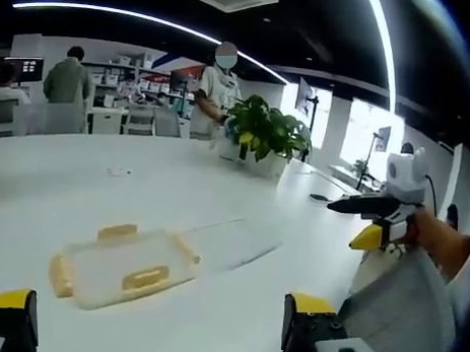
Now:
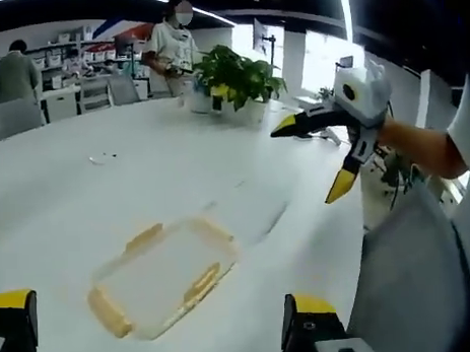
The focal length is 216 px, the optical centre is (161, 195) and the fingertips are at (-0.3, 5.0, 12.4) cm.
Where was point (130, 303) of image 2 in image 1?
[81, 275]
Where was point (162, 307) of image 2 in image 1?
[106, 289]
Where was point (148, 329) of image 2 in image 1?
[85, 299]
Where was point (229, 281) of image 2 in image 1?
[179, 291]
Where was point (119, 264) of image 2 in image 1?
[89, 247]
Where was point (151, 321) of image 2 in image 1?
[91, 295]
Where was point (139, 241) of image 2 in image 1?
[110, 234]
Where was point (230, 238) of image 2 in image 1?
[196, 259]
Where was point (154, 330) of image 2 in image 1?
[89, 302]
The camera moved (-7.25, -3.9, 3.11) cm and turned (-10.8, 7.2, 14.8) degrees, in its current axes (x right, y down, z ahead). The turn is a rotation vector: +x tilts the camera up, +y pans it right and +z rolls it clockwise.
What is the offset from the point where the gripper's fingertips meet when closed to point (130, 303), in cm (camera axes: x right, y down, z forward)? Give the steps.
Match in image 1: (81, 275)
Lens distortion: large, but it mostly cancels out here
Corrected for the turn = (81, 275) rotated by (10.8, -7.2, -14.8) degrees = (73, 255)
Disparity in x = 73 - 130 = -57 px
Pixels from centre = 73 - 161 = -88 px
Depth = (focal length * move right - pixels from centre * move ahead) / disparity = (216 * (-7.25) - (-88) * 3.11) / (-57) = (-1566 - (-273.68)) / (-57) = -1292.32 / (-57) = 22.7 cm
Right of the camera: about -3.7 cm
Down from the camera: about 12.6 cm
Offset = (right, down, depth) - fingertips = (-3.7, 12.6, 22.7) - (-0.3, 5.0, 12.4) = (-3.4, 7.6, 10.3) cm
Between the fingers? no
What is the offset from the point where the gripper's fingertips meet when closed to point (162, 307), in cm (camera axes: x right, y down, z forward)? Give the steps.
Match in image 1: (106, 289)
Lens distortion: large, but it mostly cancels out here
Corrected for the turn = (106, 289) rotated by (10.8, -7.2, -14.8) degrees = (101, 260)
Disparity in x = 101 - 162 = -61 px
Pixels from centre = 101 - 161 = -60 px
Depth = (focal length * move right - pixels from centre * move ahead) / disparity = (216 * (-7.25) - (-60) * 3.11) / (-61) = (-1566 - (-186.6)) / (-61) = -1379.4 / (-61) = 22.6 cm
Right of the camera: about 0.1 cm
Down from the camera: about 13.1 cm
Offset = (right, down, depth) - fingertips = (0.1, 13.1, 22.6) - (-0.3, 5.0, 12.4) = (0.4, 8.1, 10.2) cm
Between the fingers? no
